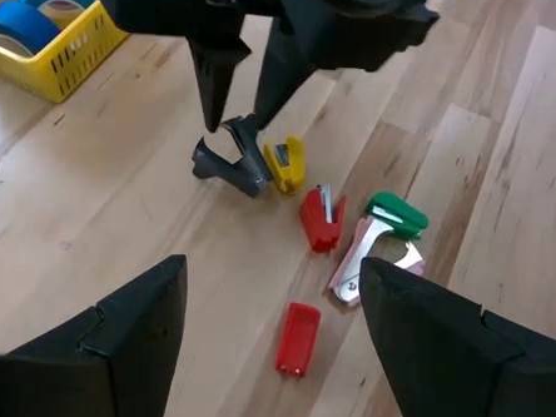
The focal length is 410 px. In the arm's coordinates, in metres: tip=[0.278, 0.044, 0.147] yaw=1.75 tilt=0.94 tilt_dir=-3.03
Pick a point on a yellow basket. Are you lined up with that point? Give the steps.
Yellow basket: pixel (73, 58)
Going straight down, the gripper lands at: (236, 385)
Offset right in the picture ≈ -0.124 m
Offset up in the picture ≈ 0.214 m
Picture right, in the arm's axes = (cos(yaw), sin(yaw)) = (cos(1.75), sin(1.75)) = (-0.178, 0.984)
Picture up, in the arm's axes = (-sin(yaw), cos(yaw)) = (-0.984, -0.178)
Move = offset right × picture right + offset up × picture up = -0.124 × (-0.178, 0.984) + 0.214 × (-0.984, -0.178) = (-0.189, -0.160) m
Goal = tip + move = (0.278, 0.044) + (-0.189, -0.160) = (0.089, -0.116) m
Distance to move = √((-0.189)² + (-0.160)²) = 0.248 m
Lined up (within 0.02 m)? 0.248 ≥ 0.02, so no
